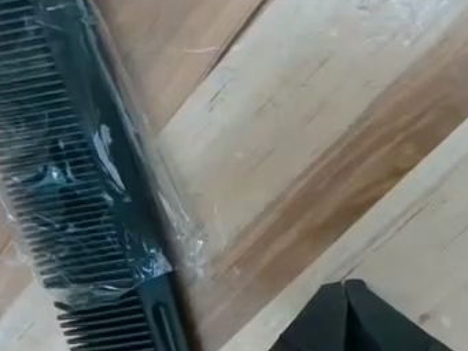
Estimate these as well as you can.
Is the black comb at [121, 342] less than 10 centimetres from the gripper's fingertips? Yep
